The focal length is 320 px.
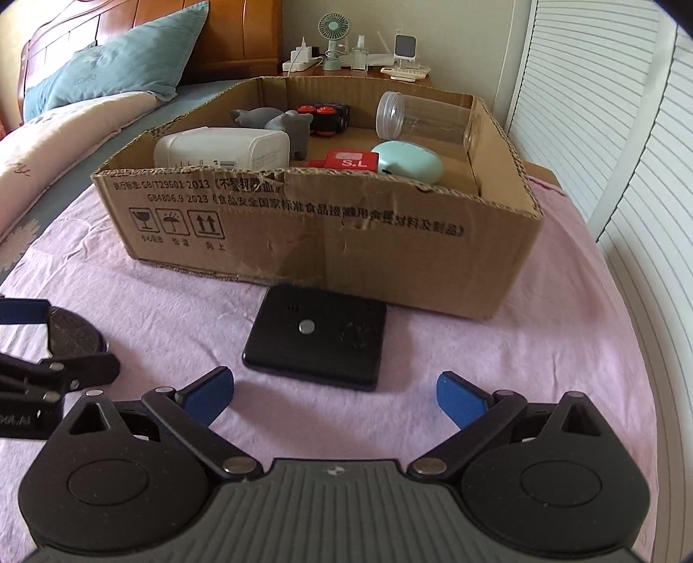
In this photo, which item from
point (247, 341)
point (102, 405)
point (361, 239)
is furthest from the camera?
point (247, 341)

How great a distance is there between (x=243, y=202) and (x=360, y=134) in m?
0.220

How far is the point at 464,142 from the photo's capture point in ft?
0.931

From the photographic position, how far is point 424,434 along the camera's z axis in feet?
0.437

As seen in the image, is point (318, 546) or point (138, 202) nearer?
point (318, 546)

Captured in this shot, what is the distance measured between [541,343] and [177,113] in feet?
2.889

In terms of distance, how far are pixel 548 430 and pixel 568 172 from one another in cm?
78.8

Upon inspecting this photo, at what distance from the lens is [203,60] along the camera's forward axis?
82.9 centimetres

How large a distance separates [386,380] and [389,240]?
0.218 feet

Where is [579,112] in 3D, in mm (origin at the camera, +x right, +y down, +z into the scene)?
(567, -426, 491)

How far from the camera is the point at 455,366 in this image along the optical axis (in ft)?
0.512

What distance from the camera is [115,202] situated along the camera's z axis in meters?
0.157

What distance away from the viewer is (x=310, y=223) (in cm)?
14.3

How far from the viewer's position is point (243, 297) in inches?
7.19

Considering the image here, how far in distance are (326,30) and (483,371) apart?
3.472 ft

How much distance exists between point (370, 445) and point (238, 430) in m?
0.060

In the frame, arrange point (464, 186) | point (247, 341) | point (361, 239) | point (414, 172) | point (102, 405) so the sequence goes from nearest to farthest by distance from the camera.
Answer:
point (102, 405)
point (361, 239)
point (247, 341)
point (414, 172)
point (464, 186)

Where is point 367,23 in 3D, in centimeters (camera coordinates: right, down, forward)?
(11.2, -95.7, 82.1)

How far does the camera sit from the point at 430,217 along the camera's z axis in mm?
126

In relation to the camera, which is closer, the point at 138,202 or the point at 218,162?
the point at 138,202

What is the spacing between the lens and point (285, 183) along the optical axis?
13.0 centimetres

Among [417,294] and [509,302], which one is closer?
[417,294]

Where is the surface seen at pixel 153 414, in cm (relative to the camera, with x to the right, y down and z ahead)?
(-4.8, 3.1, 7.1)
